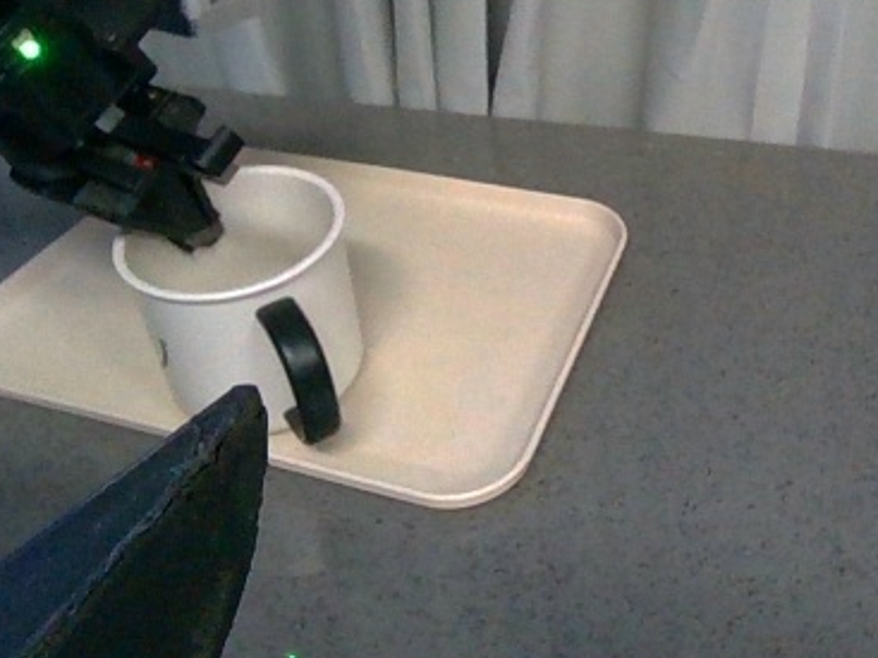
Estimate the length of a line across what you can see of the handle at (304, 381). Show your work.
Real size ≈ 5.9 cm
Edge pixels: (281, 299), (321, 439)
Size in the image = √((321 − 281)² + (439 − 299)²) = 146 px
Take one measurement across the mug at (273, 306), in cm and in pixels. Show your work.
Real size ≈ 8.7 cm
Edge pixels: (162, 357), (347, 273)
Size in the image = √((347 − 162)² + (357 − 273)²) = 203 px
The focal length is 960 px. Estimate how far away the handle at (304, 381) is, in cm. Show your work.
Distance = focal length × real size ÷ size in the image = 960 × 5.9 ÷ 146 = 38.8 cm
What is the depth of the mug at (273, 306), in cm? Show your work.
Distance = focal length × real size ÷ size in the image = 960 × 8.7 ÷ 203 = 41.1 cm
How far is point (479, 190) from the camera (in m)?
0.581
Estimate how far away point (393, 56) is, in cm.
67.5
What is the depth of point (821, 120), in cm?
62.8
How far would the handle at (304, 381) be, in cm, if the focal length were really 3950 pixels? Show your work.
Distance = focal length × real size ÷ size in the image = 3950 × 5.9 ÷ 146 = 159.6 cm
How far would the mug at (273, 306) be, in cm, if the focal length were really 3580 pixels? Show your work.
Distance = focal length × real size ÷ size in the image = 3580 × 8.7 ÷ 203 = 153.4 cm
